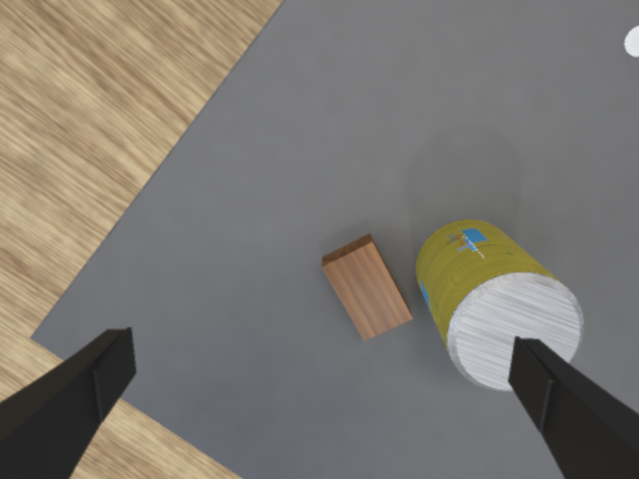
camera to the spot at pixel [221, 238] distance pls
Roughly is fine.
about 14 inches
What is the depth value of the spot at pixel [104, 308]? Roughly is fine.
about 15 inches
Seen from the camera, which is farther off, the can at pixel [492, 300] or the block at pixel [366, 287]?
the block
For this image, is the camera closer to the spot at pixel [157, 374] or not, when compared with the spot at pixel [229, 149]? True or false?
false
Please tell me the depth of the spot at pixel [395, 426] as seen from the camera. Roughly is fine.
about 16 inches
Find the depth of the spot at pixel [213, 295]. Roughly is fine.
about 15 inches
